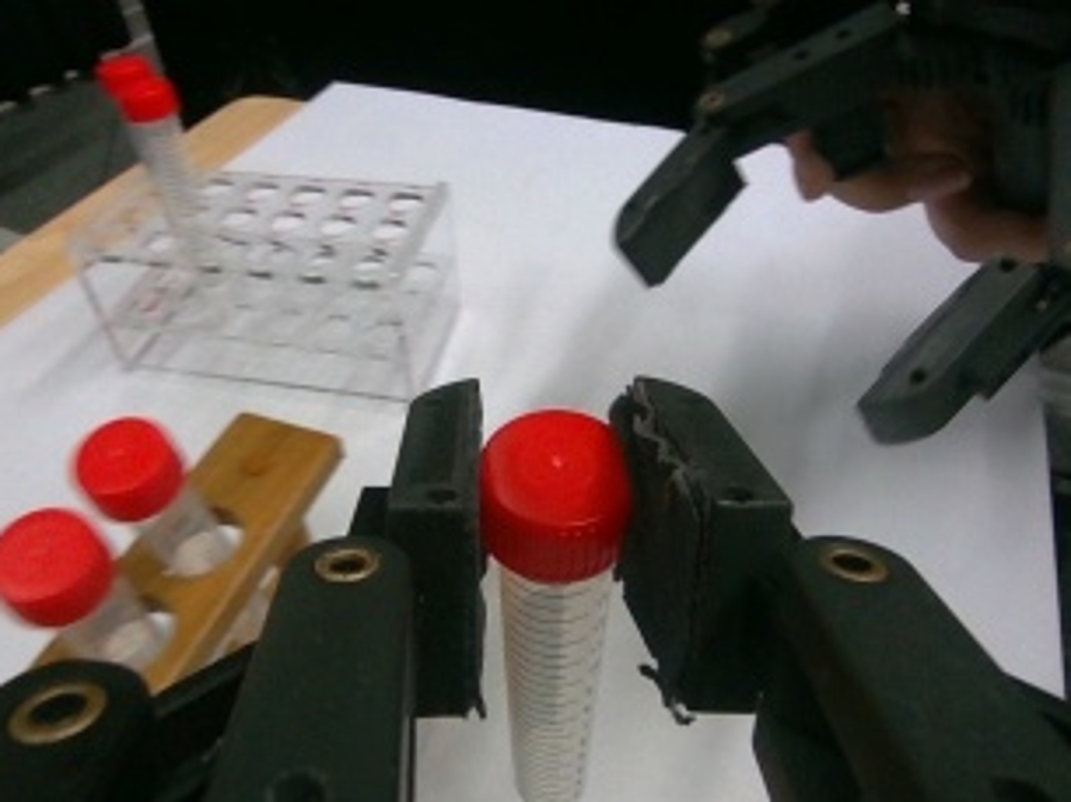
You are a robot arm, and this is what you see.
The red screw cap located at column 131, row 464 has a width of 1.8cm.
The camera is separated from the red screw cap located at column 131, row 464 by 15.6cm.
